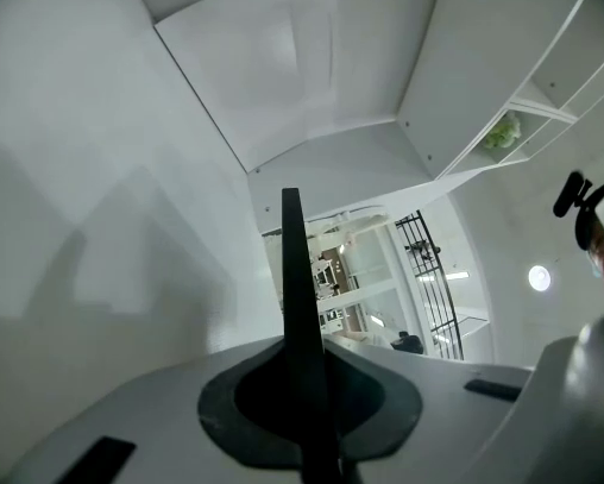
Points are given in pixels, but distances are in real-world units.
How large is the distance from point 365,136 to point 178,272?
573 millimetres

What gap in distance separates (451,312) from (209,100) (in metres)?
5.352

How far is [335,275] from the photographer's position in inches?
176.03

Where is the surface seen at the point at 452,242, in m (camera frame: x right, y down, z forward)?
(3.880, -0.008, 3.879)

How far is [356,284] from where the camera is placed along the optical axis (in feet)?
14.068

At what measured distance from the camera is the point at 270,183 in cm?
47.6

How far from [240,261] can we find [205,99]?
29.7 centimetres

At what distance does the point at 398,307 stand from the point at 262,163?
13.319ft

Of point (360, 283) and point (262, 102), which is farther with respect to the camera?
point (360, 283)

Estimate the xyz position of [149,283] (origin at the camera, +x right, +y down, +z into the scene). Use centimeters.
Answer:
(-10.2, 2.8, 9.7)

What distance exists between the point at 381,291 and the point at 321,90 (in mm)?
3825

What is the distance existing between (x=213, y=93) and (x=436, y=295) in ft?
16.838

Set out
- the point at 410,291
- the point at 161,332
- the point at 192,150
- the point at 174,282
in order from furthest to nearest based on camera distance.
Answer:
the point at 410,291 → the point at 192,150 → the point at 174,282 → the point at 161,332

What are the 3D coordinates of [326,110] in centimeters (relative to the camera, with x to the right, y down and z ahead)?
(6.5, -34.4, 40.6)

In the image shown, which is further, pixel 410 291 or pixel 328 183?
pixel 410 291

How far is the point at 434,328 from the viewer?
134.37 inches

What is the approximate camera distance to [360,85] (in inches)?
13.80

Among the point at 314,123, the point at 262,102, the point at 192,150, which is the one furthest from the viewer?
the point at 314,123

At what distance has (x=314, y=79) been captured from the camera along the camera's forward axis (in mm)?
312

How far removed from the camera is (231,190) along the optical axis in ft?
1.048

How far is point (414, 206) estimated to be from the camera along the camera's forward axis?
156.8 centimetres

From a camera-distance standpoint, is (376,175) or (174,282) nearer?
(174,282)

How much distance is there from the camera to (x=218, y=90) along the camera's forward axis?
0.248m
